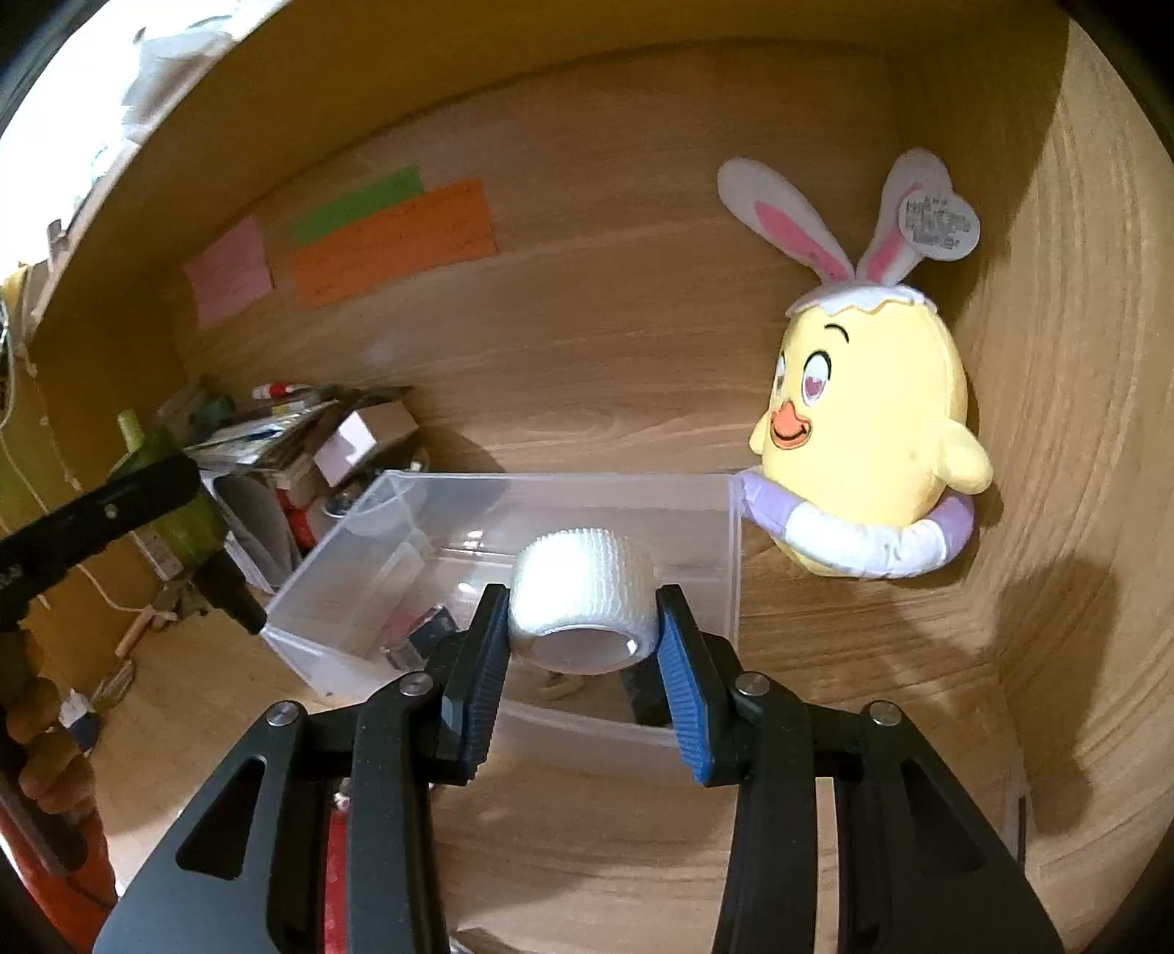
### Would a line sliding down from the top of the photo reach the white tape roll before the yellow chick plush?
No.

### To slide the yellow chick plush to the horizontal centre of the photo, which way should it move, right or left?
Left.

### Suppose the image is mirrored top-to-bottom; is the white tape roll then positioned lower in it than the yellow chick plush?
No.

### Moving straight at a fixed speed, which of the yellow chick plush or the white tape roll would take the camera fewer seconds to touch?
The white tape roll.

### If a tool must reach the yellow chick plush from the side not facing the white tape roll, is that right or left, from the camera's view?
Right.

